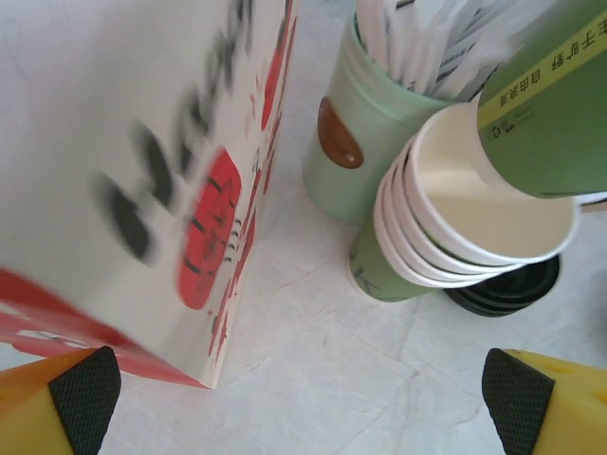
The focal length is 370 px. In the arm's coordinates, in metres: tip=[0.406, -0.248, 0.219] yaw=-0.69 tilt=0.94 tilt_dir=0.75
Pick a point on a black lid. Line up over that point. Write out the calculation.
Black lid: at (508, 293)
Going straight down, the gripper lands at: (251, 401)
Error right in the picture ≈ 0.187 m
Error up in the picture ≈ 0.071 m
Picture right, in the arm's axes = (cos(yaw), sin(yaw)) = (cos(-0.69), sin(-0.69)) = (0.771, -0.637)
Picture up, in the arm's axes = (-sin(yaw), cos(yaw)) = (0.637, 0.771)
Move = error right * picture right + error up * picture up = 0.187 * (0.771, -0.637) + 0.071 * (0.637, 0.771) = (0.189, -0.064) m
Goal = tip + move = (0.406, -0.248) + (0.189, -0.064) = (0.595, -0.312) m
Distance to move = sqrt(0.189^2 + (-0.064)^2) = 0.200 m
Lined up before the move (within 0.02 m)? 0.200 >= 0.02, so no
